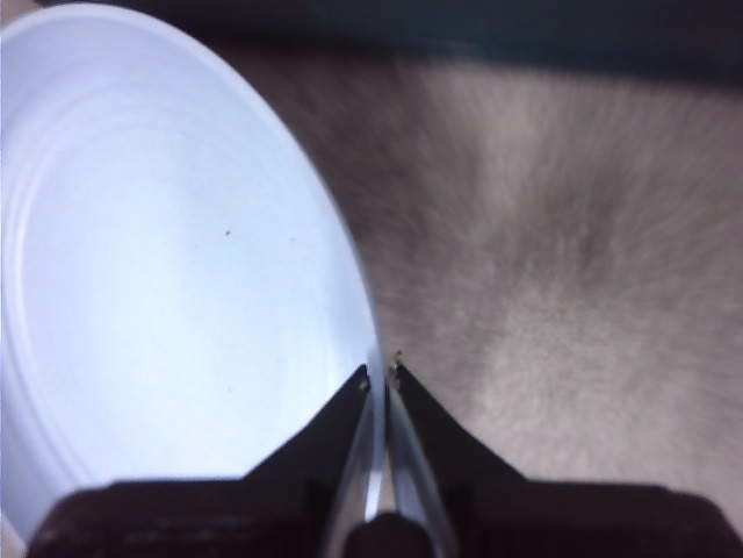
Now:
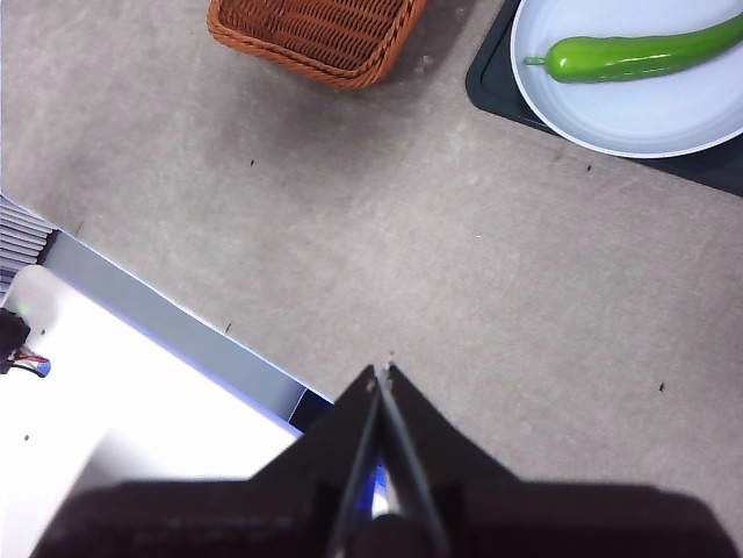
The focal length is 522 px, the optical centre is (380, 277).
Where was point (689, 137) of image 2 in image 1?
out of view
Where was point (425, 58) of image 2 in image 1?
out of view
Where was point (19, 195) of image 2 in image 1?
out of view
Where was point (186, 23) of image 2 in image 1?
out of view
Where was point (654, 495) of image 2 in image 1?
on the gripper
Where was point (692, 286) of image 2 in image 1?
[578, 335]
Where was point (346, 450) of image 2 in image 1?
on the gripper
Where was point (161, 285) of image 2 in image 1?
out of view
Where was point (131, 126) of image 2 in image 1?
out of view
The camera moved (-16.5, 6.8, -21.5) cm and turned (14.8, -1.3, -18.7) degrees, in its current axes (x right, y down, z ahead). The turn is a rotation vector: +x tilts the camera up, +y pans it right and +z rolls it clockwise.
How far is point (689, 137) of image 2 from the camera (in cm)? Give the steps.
Match in image 1: out of view, so can't triangulate
Estimated depth ≈ 36.6 cm
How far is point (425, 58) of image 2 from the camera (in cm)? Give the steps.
Match in image 1: out of view, so can't triangulate
Estimated depth ≈ 46.2 cm
